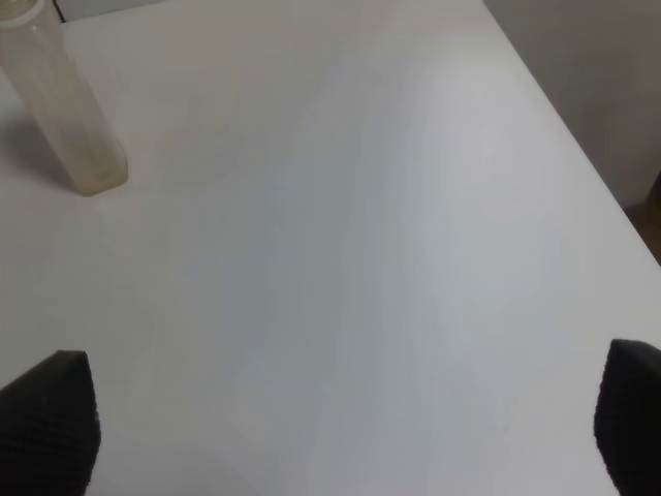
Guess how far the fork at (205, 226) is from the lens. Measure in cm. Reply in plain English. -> I can't tell, because I don't see any fork.
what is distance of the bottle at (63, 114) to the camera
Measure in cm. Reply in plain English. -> The estimated depth of the bottle at (63, 114) from the camera is 43.2 centimeters.
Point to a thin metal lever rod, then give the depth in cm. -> The camera can't see the thin metal lever rod from here.
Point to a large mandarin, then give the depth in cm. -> No large mandarin in view, so I can't say.
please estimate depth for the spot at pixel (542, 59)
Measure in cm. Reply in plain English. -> Measured from the camera, the spot at pixel (542, 59) is 85.8 centimeters away.
